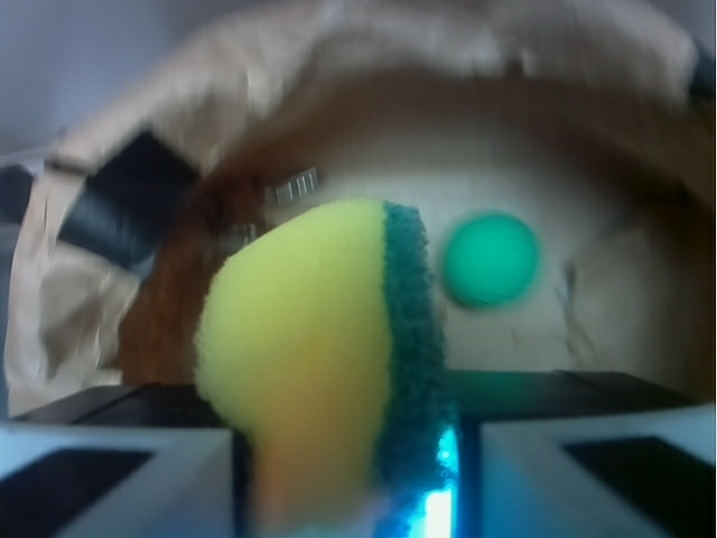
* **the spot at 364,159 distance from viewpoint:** 18.4 cm
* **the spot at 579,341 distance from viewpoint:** 17.5 cm
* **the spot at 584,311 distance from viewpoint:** 17.5 cm
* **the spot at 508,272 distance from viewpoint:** 17.1 cm
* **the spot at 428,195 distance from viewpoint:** 18.4 cm
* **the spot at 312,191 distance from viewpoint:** 19.3 cm
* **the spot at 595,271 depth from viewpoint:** 17.3 cm
